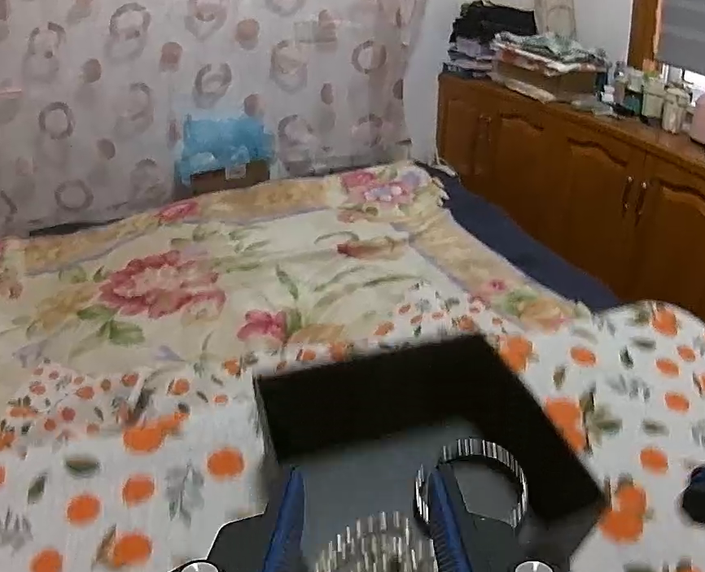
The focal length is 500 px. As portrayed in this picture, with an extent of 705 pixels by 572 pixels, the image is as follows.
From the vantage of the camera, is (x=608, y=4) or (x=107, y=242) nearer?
(x=107, y=242)

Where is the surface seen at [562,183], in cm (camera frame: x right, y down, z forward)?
(71.9, -37.2, 160.6)

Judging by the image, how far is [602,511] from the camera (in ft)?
0.571

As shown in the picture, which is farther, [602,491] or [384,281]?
[384,281]

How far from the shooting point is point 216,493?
9.65 inches

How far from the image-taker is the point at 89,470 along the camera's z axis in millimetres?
251

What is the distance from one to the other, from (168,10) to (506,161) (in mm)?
1437

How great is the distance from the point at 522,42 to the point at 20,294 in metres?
1.754

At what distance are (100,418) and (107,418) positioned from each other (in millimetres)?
12

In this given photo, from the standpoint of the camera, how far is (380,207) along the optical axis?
1316 millimetres

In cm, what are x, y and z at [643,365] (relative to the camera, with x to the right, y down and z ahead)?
(22.2, 5.5, 33.3)

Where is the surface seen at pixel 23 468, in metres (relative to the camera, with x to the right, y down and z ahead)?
(-0.207, 0.105, 0.247)

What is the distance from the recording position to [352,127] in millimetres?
2058

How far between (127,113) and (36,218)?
1.837 ft

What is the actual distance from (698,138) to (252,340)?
4.772 ft

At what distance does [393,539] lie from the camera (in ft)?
0.719

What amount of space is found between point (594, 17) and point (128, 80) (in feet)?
6.114

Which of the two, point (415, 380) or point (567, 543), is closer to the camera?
point (567, 543)

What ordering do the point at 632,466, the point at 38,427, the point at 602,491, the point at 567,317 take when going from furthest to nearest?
the point at 567,317
the point at 38,427
the point at 632,466
the point at 602,491

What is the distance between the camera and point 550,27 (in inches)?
70.52

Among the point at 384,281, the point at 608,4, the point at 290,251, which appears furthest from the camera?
the point at 608,4

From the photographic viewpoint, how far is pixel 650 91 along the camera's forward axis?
1.476 metres

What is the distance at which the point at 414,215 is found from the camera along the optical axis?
1.275 m
